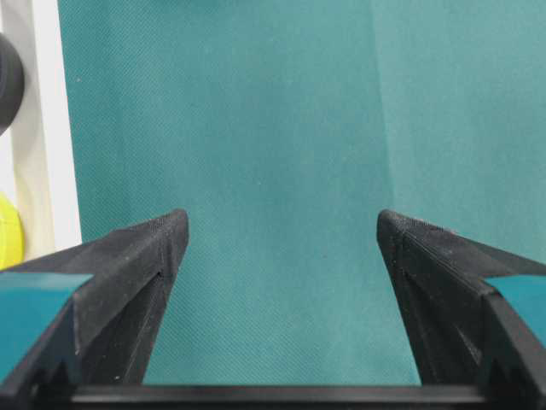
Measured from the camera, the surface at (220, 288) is 9.8 in away.
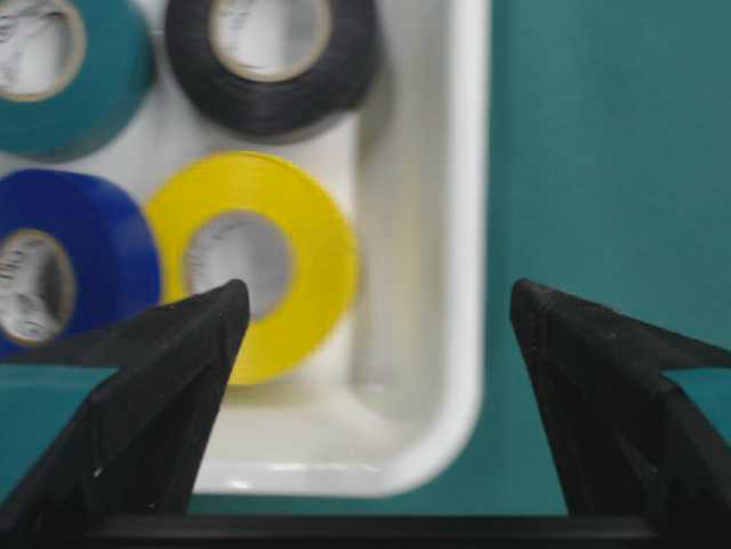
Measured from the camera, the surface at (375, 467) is 8.1 in away.
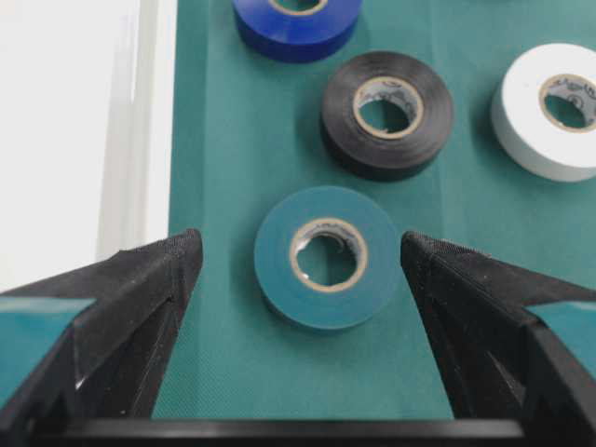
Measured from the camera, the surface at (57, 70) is 13.0 in away.
